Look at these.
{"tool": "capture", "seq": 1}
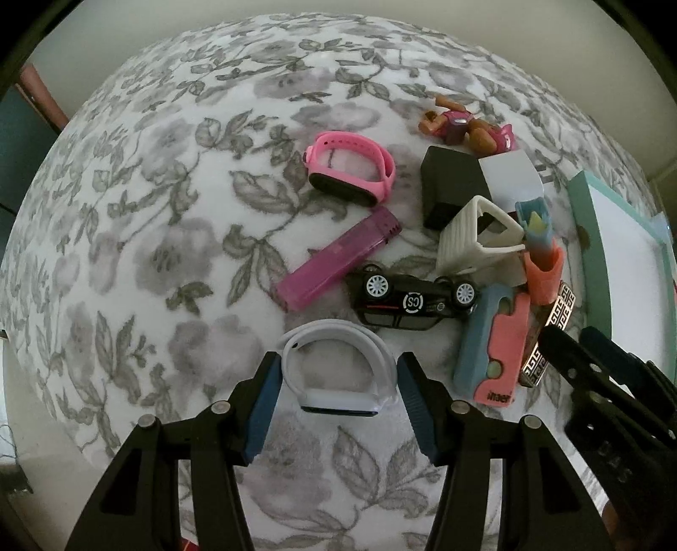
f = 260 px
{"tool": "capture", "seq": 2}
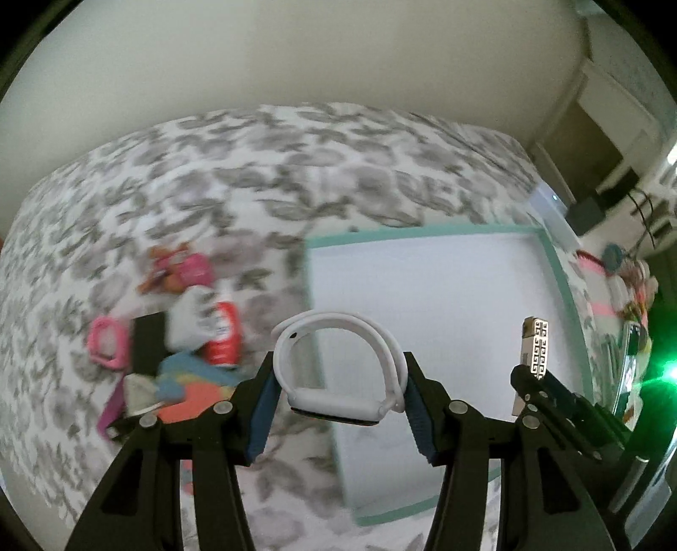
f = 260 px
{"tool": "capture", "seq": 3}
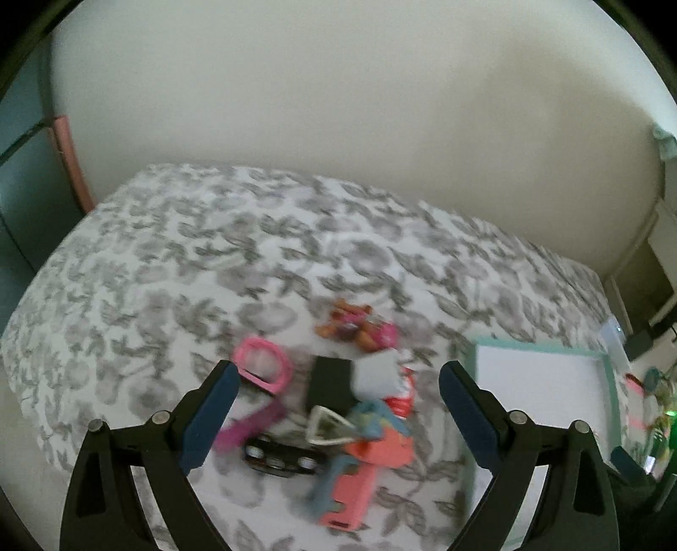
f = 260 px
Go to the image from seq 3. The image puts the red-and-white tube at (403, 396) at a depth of 220mm.
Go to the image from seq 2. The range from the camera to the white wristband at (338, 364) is 198mm.
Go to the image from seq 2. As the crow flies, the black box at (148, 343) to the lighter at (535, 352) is 300mm.
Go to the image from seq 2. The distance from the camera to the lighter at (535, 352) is 150mm.
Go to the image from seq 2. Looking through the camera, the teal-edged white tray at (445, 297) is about 225mm away.
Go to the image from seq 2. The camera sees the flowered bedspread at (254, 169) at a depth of 253mm.
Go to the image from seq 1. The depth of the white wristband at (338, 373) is 136mm.
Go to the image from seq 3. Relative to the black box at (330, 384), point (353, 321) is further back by 44mm.
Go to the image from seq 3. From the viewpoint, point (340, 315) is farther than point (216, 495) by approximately 113mm.
